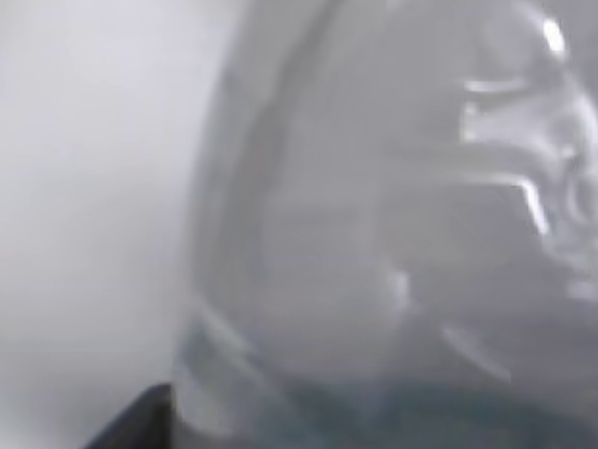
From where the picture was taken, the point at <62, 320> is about 0.151 meters away.
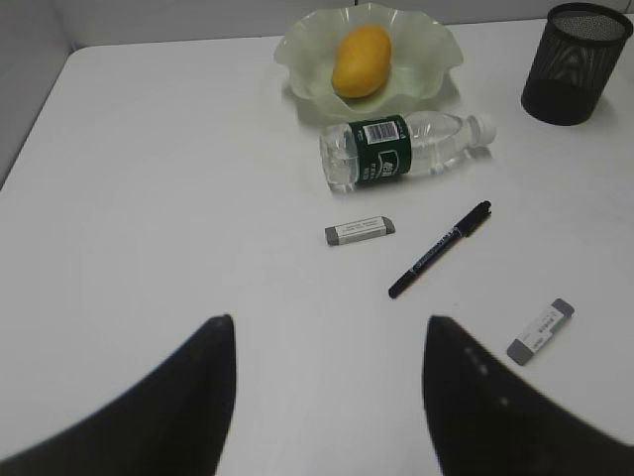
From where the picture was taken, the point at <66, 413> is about 0.352 meters away.
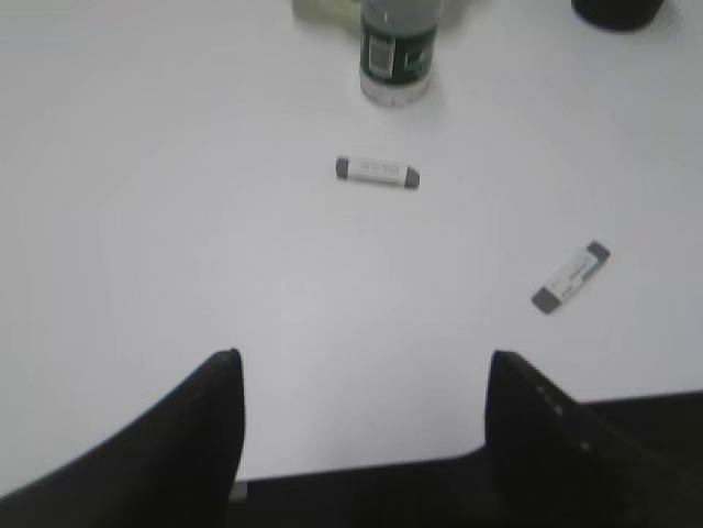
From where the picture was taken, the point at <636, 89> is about 0.461 meters away.
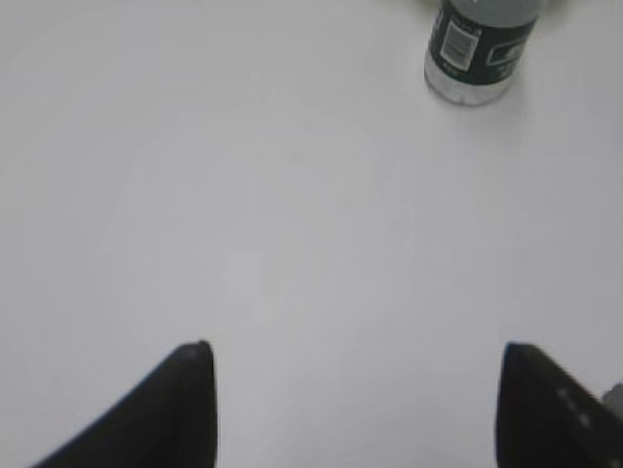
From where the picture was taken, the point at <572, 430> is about 0.088 meters away.
